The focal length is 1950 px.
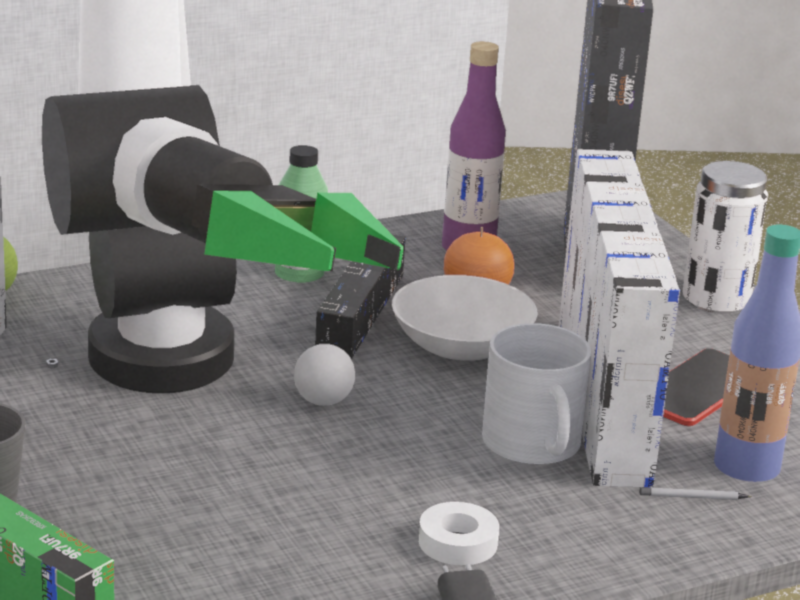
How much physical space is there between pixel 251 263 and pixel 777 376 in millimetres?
629

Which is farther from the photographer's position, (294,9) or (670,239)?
(294,9)

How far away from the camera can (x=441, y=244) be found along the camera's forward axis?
2.144m

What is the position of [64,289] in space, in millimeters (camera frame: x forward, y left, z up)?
(1995, 343, 11)

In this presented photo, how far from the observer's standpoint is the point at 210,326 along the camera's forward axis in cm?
186.5

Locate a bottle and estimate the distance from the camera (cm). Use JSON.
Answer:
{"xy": [475, 152], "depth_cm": 206.4}

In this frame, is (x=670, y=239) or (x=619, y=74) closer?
(x=619, y=74)

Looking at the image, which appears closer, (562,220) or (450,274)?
(450,274)

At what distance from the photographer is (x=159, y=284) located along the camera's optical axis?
5.827 feet

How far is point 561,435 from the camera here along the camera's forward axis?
1689mm

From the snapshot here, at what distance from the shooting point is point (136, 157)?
1416mm

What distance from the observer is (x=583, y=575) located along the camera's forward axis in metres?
1.589

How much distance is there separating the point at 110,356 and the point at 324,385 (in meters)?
0.203

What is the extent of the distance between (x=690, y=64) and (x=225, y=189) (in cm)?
309.1

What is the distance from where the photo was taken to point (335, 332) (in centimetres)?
188.5

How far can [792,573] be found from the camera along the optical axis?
1634 mm

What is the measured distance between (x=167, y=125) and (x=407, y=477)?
0.433 meters

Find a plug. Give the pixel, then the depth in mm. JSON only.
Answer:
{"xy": [465, 585], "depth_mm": 1532}

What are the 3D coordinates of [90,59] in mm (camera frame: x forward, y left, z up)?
(1538, 244, 190)
